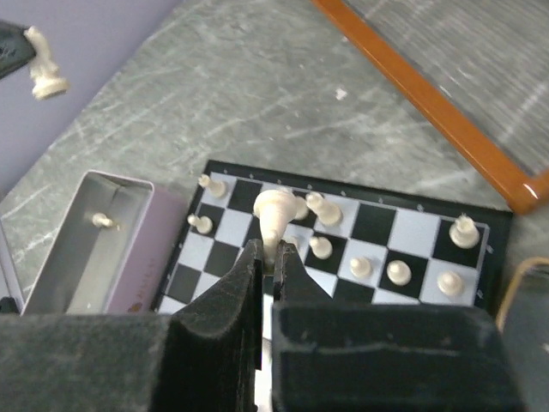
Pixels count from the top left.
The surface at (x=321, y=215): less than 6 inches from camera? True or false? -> false
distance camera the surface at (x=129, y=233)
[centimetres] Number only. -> 42.6
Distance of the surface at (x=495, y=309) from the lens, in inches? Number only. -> 9.5
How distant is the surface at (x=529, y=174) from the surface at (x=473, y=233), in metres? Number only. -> 0.069
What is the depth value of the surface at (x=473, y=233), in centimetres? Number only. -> 25.1
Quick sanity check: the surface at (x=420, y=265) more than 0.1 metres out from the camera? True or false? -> true
